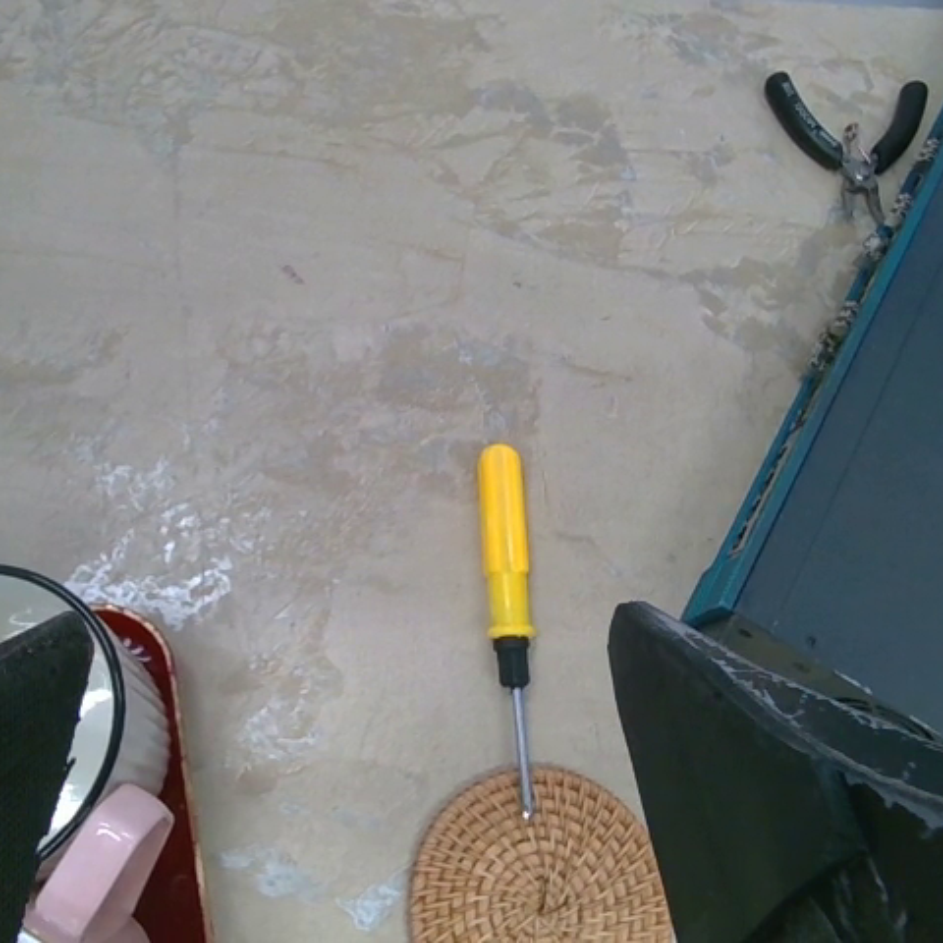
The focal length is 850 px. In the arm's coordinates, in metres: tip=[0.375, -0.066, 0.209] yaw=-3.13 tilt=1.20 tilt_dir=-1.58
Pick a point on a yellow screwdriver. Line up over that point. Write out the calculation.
Yellow screwdriver: pixel (505, 554)
Going straight down, the gripper lands at: (351, 722)
Offset right in the image ≈ 0.060 m
Offset up in the image ≈ 0.063 m
Image right, in the arm's axes = (cos(yaw), sin(yaw)) = (cos(-3.13), sin(-3.13)) = (-1.000, -0.012)
Image up, in the arm's axes = (-sin(yaw), cos(yaw)) = (0.012, -1.000)
Move = offset right × image right + offset up × image up = 0.060 × (-1.000, -0.012) + 0.063 × (0.012, -1.000) = (-0.059, -0.064) m
New position = tip + move = (0.375, -0.066) + (-0.059, -0.064) = (0.316, -0.130) m
Distance to move = √((-0.059)² + (-0.064)²) = 0.087 m
Lined up before moving (within 0.02 m)? 0.087 ≥ 0.02, so no
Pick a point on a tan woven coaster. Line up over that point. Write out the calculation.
Tan woven coaster: pixel (545, 879)
Going straight down, the gripper lands at: (351, 722)
Offset right in the image ≈ 0.073 m
Offset up in the image ≈ -0.056 m
Image right, in the arm's axes = (cos(yaw), sin(yaw)) = (cos(-3.13), sin(-3.13)) = (-1.000, -0.012)
Image up, in the arm's axes = (-sin(yaw), cos(yaw)) = (0.012, -1.000)
Move = offset right × image right + offset up × image up = 0.073 × (-1.000, -0.012) + (-0.056) × (0.012, -1.000) = (-0.074, 0.055) m
New position = tip + move = (0.375, -0.066) + (-0.074, 0.055) = (0.301, -0.011) m
Distance to move = √((-0.074)² + 0.055²) = 0.092 m
Lined up before moving (within 0.02 m)? 0.092 ≥ 0.02, so no
